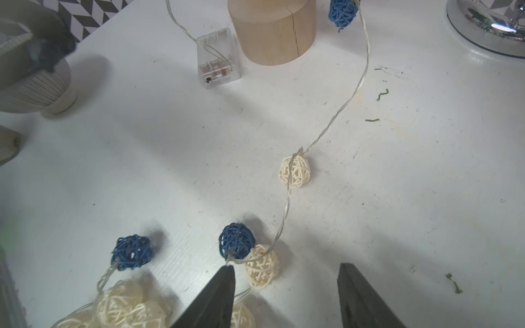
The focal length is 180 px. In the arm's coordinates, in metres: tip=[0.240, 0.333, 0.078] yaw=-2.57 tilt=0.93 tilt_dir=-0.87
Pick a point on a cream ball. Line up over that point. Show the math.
Cream ball: at (262, 268)
Where the gripper would land: (278, 268)
Error right in the picture ≈ -0.013 m
Error up in the picture ≈ 0.000 m
Picture right, in the arm's axes = (cos(yaw), sin(yaw)) = (cos(-2.57), sin(-2.57)) = (-0.841, -0.541)
Picture up, in the arm's axes = (-sin(yaw), cos(yaw)) = (0.541, -0.841)
Move = error right · picture right + error up · picture up = -0.013 · (-0.841, -0.541) + 0.000 · (0.541, -0.841) = (0.011, 0.007) m
Goal = tip + move = (0.240, 0.333) + (0.011, 0.007) = (0.251, 0.340) m
Distance to move = √(0.011² + 0.007²) = 0.013 m
Lined up already (within 0.02 m)? 0.013 < 0.02, so yes
